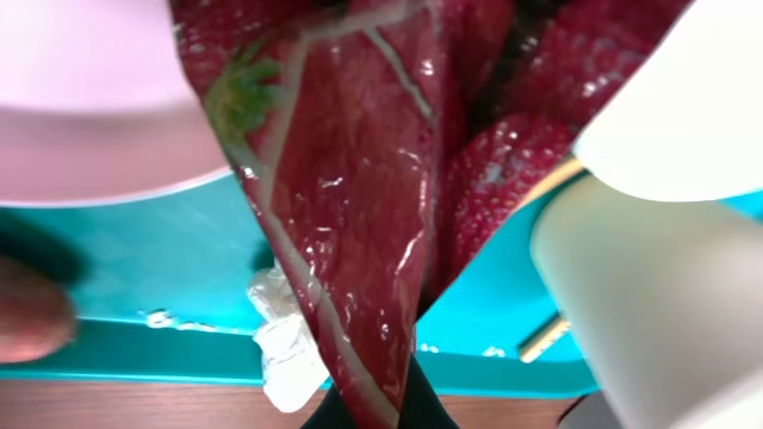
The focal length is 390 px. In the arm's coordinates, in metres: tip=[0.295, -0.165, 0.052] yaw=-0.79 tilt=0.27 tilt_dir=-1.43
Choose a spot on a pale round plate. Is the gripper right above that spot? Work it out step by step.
Pale round plate: at (107, 138)
Going straight down, the gripper lands at: (348, 225)
Error right in the picture ≈ -0.060 m
Error up in the picture ≈ 0.044 m
Picture right, in the arm's axes = (cos(yaw), sin(yaw)) = (cos(-0.79), sin(-0.79)) = (0.704, -0.710)
Picture up, in the arm's axes = (-sin(yaw), cos(yaw)) = (0.710, 0.704)
Move = error right × picture right + error up × picture up = -0.060 × (0.704, -0.710) + 0.044 × (0.710, 0.704) = (-0.011, 0.074) m
New position = tip + move = (0.295, -0.165) + (-0.011, 0.074) = (0.284, -0.091) m
Distance to move = √((-0.011)² + 0.074²) = 0.075 m
Lined up (within 0.02 m)? 0.075 ≥ 0.02, so no
